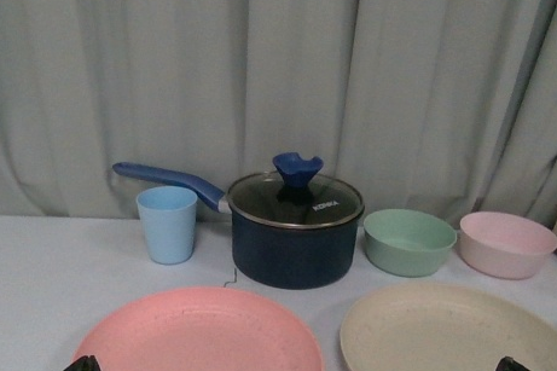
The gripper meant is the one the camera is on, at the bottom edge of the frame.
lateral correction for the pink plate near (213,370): left
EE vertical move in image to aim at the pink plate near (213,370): down
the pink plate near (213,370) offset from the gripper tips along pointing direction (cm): 27
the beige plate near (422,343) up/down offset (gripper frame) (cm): down by 25
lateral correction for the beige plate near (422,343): right
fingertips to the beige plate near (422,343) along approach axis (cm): 31
